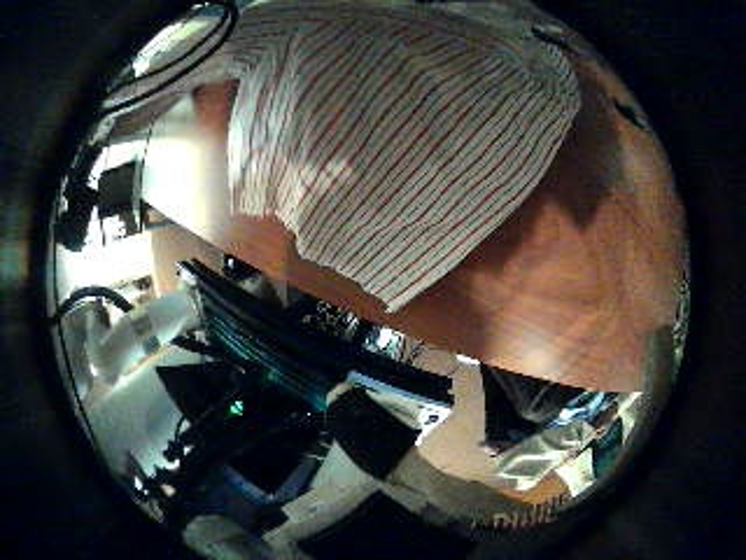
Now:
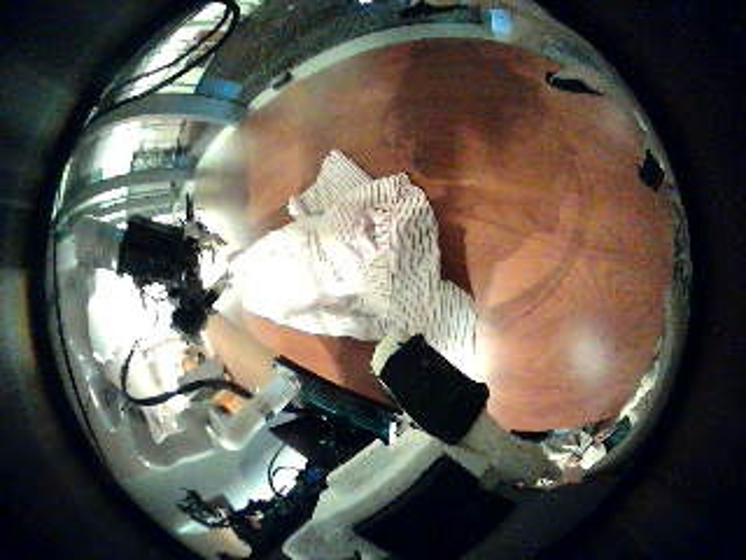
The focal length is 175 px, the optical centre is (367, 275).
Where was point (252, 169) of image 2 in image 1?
out of view
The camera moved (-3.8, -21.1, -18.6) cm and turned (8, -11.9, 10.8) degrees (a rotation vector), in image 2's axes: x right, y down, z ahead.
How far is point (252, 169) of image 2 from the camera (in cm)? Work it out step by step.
Same point in image 1: out of view, so can't triangulate
Depth by eye ~ 29.7 cm
